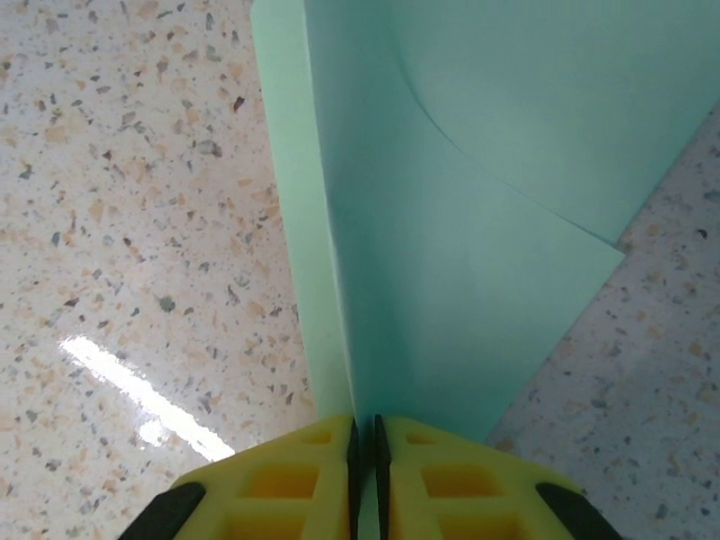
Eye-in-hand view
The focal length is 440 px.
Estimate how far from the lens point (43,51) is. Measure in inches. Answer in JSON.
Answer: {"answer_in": 4.0}
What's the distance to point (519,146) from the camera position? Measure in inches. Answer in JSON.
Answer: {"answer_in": 3.7}
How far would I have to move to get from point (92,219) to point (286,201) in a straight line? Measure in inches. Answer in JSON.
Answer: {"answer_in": 1.8}
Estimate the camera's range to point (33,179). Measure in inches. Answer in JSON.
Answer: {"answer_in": 4.0}
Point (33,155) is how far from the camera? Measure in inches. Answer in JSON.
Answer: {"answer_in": 4.0}
